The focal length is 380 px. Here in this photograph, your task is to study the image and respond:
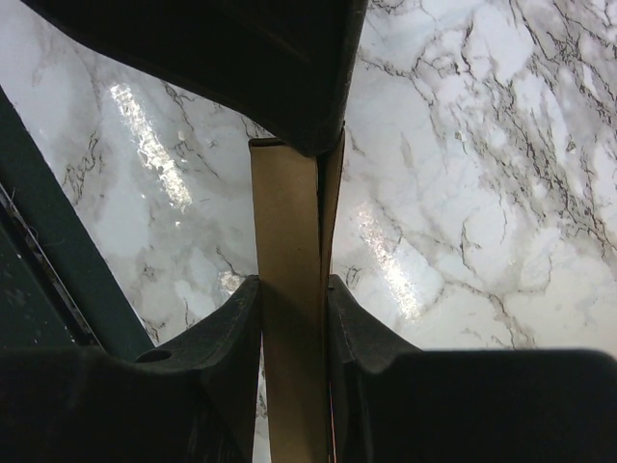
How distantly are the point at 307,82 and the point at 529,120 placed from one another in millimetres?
186

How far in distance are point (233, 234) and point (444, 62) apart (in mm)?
154

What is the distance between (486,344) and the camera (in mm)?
237

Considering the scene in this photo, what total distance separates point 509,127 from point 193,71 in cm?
19.8

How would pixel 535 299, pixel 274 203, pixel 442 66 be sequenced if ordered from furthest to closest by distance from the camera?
pixel 535 299 → pixel 442 66 → pixel 274 203

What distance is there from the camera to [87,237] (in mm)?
213

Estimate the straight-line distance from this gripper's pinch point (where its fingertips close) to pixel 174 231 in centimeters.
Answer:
9.9

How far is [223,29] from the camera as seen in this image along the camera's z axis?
7.8 centimetres

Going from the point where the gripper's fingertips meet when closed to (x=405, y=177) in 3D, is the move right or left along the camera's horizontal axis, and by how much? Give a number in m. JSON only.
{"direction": "right", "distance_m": 0.061}

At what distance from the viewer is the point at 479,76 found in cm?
21.4

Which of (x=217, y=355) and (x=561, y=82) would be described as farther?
(x=561, y=82)

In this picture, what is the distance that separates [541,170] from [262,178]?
0.182 m

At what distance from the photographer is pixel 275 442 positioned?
5.78 inches

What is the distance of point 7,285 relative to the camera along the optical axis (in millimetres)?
213

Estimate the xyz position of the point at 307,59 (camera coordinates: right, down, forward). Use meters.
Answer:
(-0.001, -0.038, 0.083)

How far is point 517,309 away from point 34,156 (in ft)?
0.973

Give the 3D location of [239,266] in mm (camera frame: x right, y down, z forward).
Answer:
(-41, 19, 220)

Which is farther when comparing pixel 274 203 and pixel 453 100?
pixel 453 100

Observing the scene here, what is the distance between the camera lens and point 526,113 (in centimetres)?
21.9

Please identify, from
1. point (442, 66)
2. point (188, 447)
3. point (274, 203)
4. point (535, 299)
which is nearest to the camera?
point (188, 447)

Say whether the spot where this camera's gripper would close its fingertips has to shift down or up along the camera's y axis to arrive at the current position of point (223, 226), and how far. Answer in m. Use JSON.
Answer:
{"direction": "up", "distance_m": 0.024}

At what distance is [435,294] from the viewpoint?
23.0 cm

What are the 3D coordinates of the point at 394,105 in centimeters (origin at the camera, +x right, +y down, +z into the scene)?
(4.7, -7.2, 21.3)

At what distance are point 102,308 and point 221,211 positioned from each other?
0.091 metres

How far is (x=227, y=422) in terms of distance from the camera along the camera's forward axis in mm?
76

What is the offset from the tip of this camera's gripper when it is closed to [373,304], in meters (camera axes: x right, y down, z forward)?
(0.044, 0.023, 0.079)
